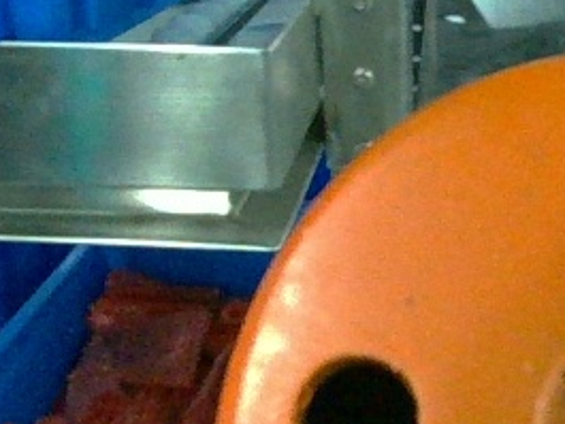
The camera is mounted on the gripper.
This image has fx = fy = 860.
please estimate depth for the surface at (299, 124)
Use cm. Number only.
45.9
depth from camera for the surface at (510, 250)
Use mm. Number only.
71
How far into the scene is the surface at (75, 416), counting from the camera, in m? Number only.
0.922
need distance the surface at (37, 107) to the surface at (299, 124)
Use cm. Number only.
13.0
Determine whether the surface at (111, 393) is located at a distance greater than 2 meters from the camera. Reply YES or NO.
NO
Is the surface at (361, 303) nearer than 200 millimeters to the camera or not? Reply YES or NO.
YES
